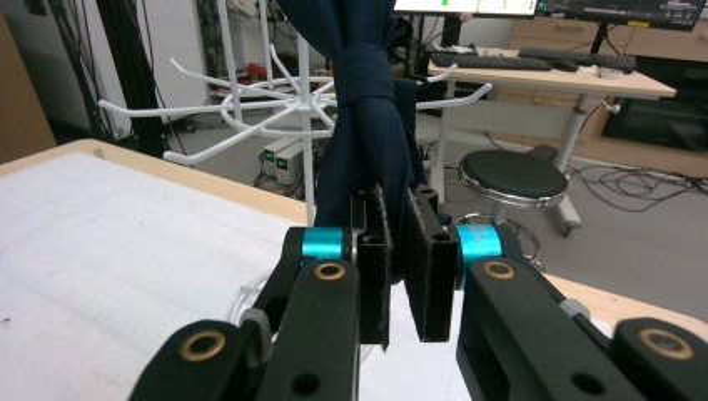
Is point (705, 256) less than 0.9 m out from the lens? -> No.
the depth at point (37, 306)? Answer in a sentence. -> I'd say 0.33 m.
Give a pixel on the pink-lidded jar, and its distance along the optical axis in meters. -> I can't see the pink-lidded jar here.
